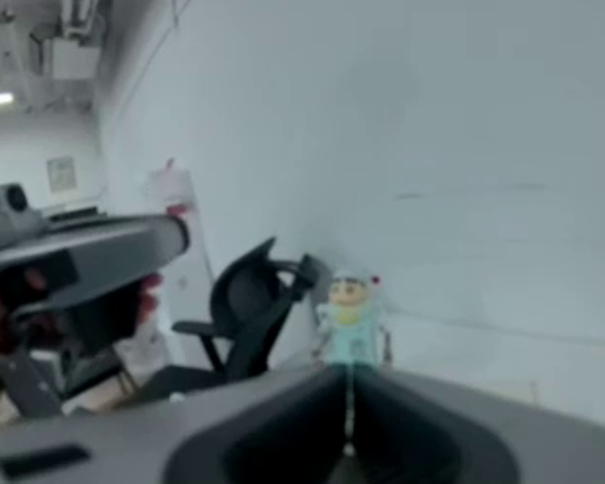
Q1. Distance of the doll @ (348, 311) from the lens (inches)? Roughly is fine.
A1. About 18 in.

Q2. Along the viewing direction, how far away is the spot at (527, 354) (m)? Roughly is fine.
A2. About 0.52 m.

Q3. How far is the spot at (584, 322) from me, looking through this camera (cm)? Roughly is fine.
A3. About 42 cm.

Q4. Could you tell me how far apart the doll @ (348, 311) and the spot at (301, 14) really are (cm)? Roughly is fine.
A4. About 81 cm.

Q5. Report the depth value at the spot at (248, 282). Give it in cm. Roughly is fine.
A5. About 69 cm.

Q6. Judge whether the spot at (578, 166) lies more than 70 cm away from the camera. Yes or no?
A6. No.

